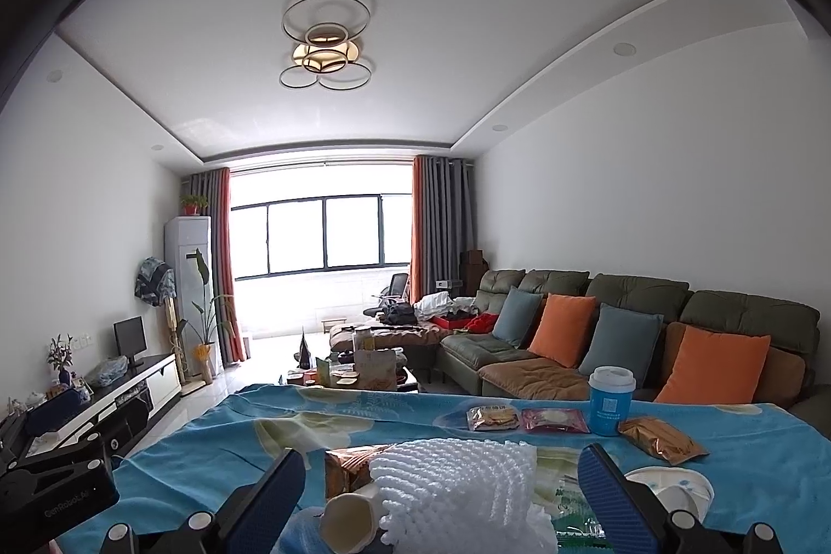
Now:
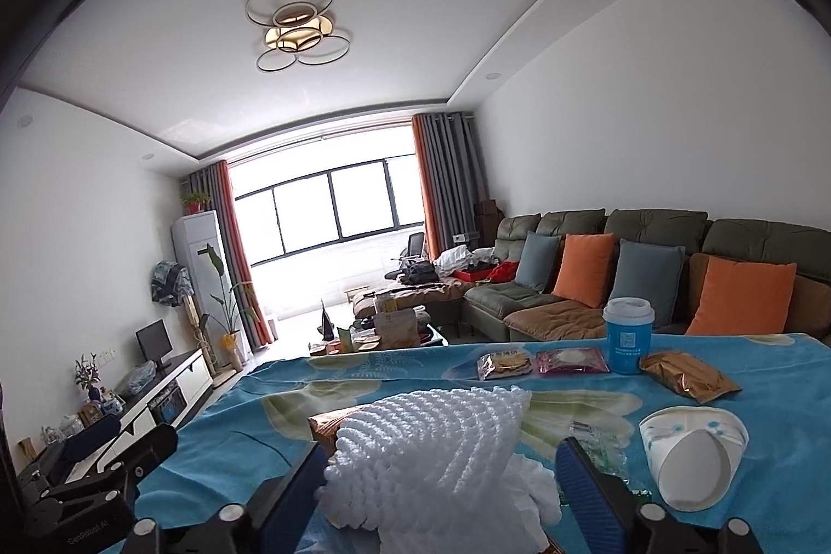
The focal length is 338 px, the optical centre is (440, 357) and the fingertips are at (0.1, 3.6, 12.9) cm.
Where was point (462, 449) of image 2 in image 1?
[499, 491]
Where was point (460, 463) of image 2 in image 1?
[501, 503]
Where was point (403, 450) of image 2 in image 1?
[463, 490]
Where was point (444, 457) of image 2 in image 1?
[486, 497]
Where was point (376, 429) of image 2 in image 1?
[429, 472]
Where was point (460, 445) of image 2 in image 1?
[496, 488]
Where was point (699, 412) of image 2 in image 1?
[672, 472]
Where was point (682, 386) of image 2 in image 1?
[656, 449]
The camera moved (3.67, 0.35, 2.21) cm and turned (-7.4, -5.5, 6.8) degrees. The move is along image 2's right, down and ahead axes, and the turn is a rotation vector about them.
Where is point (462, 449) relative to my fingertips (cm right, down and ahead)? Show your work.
In image 1: (499, 491)
Lens distortion: small
With the camera's turn undone = (499, 491) rotated by (7.4, 5.5, -6.8) degrees = (543, 436)
Disparity in x = 543 - 462 = 81 px
Pixels from centre = 543 - 440 = 103 px
Depth = (focal length * move right - pixels from centre * move ahead) / disparity = (338 * 3.67 - 103 * 2.21) / 81 = (1240.46 - 227.63) / 81 = 1012.83 / 81 = 12.5 cm
Right of the camera = (x - centre x) * depth / focal length = (462 - 440) * 12.5 / 338 = 0.8 cm
Down from the camera = (y - centre y) * depth / focal length = (449 - 357) * 12.5 / 338 = 3.4 cm
Offset = (right, down, depth) - fingertips = (0.8, 3.4, 12.5) - (0.1, 3.6, 12.9) = (0.7, -0.2, -0.4) cm
Between the fingers? yes
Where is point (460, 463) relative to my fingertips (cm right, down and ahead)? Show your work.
In image 1: (501, 503)
Lens distortion: small
With the camera's turn undone = (501, 503) rotated by (7.4, 5.5, -6.8) degrees = (546, 447)
Disparity in x = 546 - 460 = 86 px
Pixels from centre = 546 - 440 = 106 px
Depth = (focal length * move right - pixels from centre * move ahead) / disparity = (338 * 3.67 - 106 * 2.21) / 86 = (1240.46 - 234.26) / 86 = 1006.2 / 86 = 11.7 cm
Right of the camera = (x - centre x) * depth / focal length = (460 - 440) * 11.7 / 338 = 0.7 cm
Down from the camera = (y - centre y) * depth / focal length = (463 - 357) * 11.7 / 338 = 3.7 cm
Offset = (right, down, depth) - fingertips = (0.7, 3.7, 11.7) - (0.1, 3.6, 12.9) = (0.6, 0.1, -1.2) cm
Between the fingers? yes
